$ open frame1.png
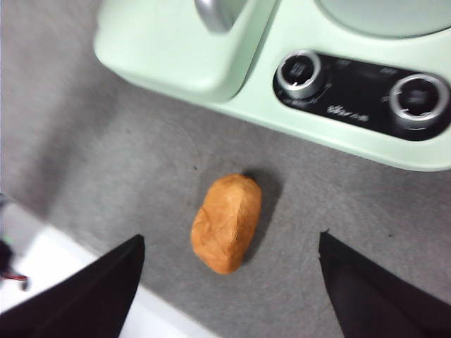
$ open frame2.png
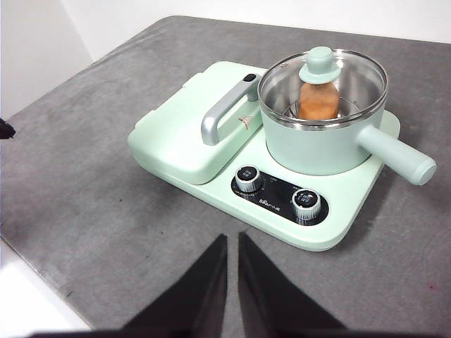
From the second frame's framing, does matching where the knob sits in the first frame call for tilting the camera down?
yes

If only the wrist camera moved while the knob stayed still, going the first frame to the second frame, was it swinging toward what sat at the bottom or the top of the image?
the top

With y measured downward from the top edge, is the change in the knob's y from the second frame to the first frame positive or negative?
negative

